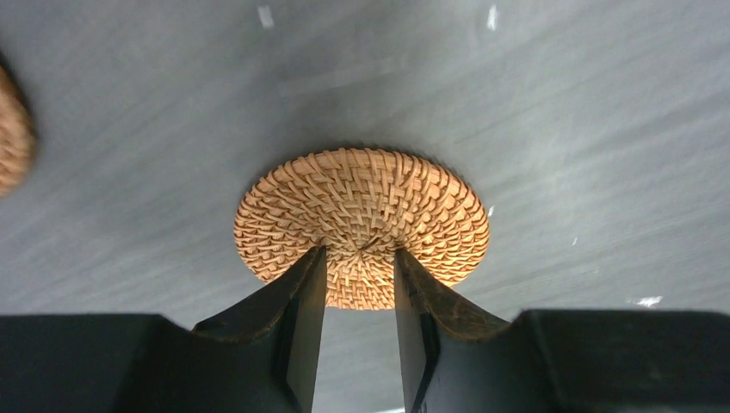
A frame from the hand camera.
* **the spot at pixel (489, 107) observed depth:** 11 centimeters.
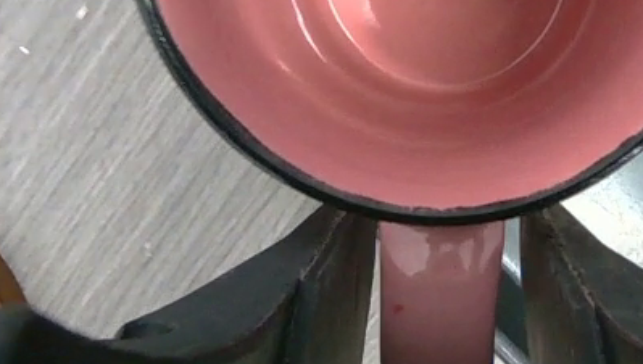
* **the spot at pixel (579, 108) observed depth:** 10 centimeters.
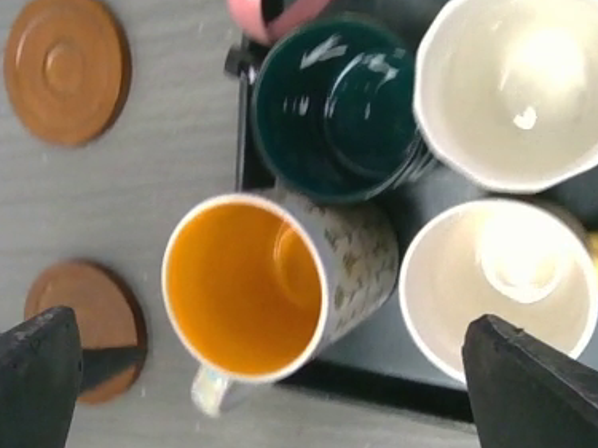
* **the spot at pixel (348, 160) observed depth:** 40 centimeters.
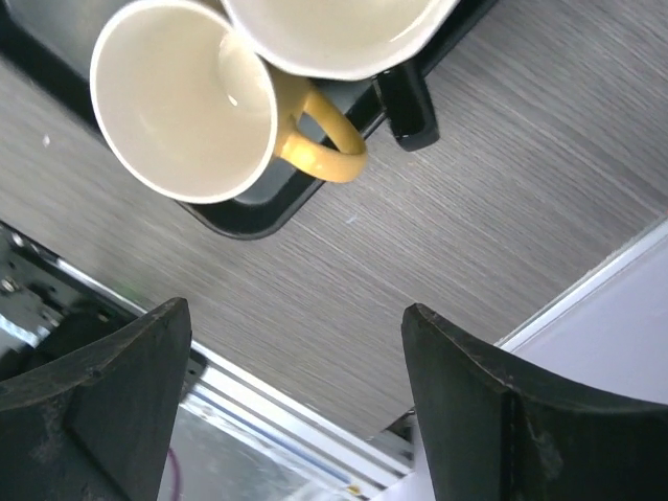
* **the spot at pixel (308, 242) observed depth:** 32 centimeters.
